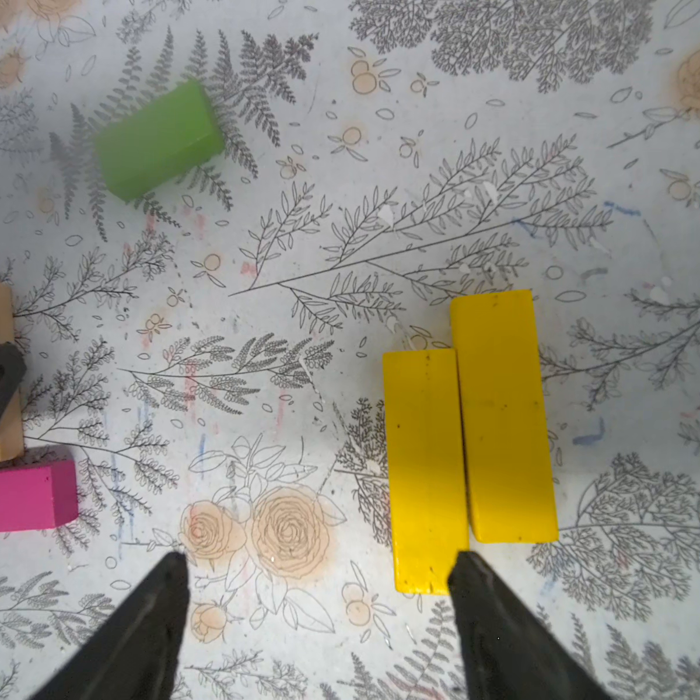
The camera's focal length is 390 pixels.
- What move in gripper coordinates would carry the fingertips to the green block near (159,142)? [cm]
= 8.0 left, 8.7 up, 15.1 forward
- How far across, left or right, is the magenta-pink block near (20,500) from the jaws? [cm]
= 15.0 left
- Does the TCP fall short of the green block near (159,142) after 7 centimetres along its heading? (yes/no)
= Yes
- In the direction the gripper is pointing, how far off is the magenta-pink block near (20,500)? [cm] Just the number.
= 7.9
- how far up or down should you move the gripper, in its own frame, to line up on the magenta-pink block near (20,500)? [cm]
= 6.1 down
